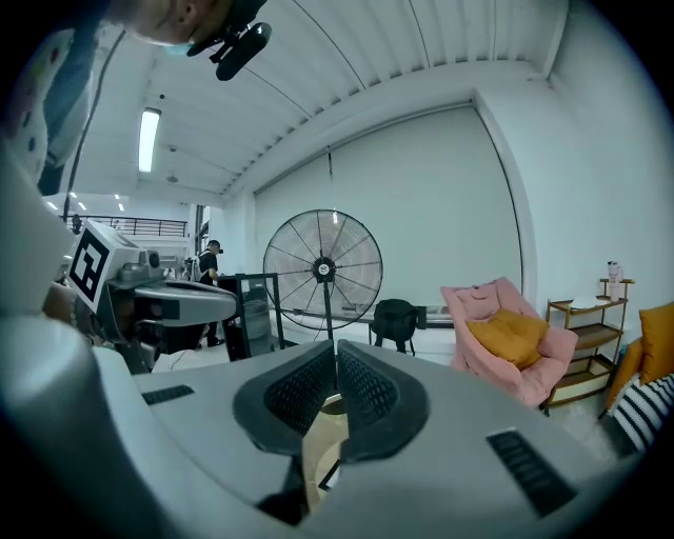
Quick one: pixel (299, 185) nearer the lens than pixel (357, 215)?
no
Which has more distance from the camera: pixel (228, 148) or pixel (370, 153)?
pixel (228, 148)
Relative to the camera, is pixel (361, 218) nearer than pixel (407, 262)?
no
